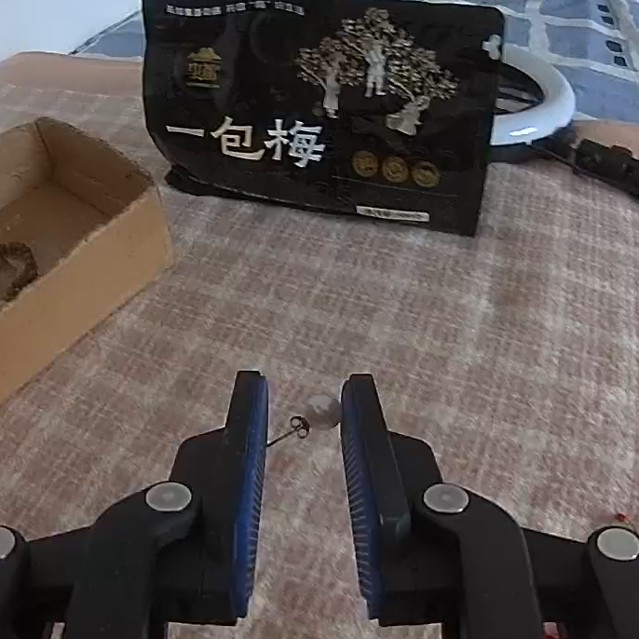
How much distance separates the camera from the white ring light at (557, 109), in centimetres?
Estimated at 44.1 cm.
